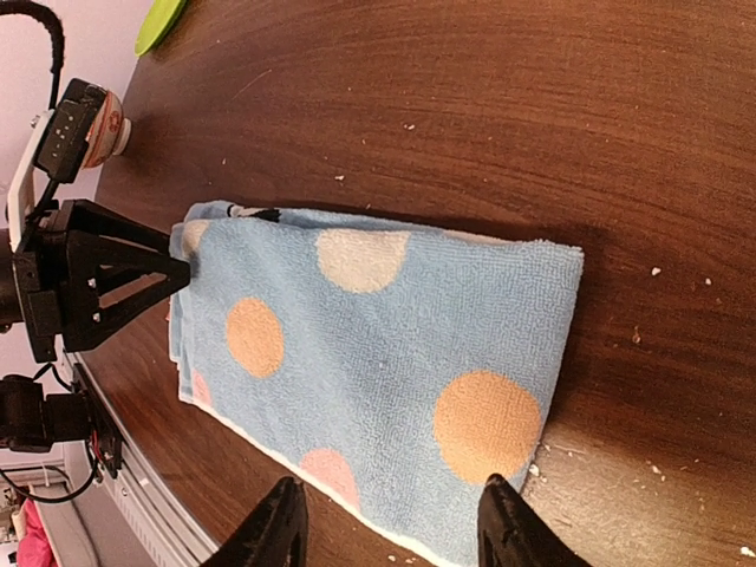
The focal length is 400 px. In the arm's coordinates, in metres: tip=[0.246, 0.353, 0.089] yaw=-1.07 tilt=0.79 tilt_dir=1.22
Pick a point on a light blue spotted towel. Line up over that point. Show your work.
Light blue spotted towel: at (379, 353)
Where the gripper would land: (477, 443)
Offset right in the image ≈ -0.041 m
Offset up in the image ≈ 0.035 m
Image right, in the arm's axes = (cos(yaw), sin(yaw)) = (cos(-1.07), sin(-1.07)) = (0.480, -0.877)
Image up, in the arm's axes = (-sin(yaw), cos(yaw)) = (0.877, 0.480)
Move = offset right · image right + offset up · image up = -0.041 · (0.480, -0.877) + 0.035 · (0.877, 0.480) = (0.011, 0.053) m
New position = tip + move = (0.246, 0.353) + (0.011, 0.053) = (0.257, 0.406) m
Length of the move = √(0.011² + 0.053²) = 0.054 m
Lined up before the move (within 0.02 m)? 0.054 ≥ 0.02, so no
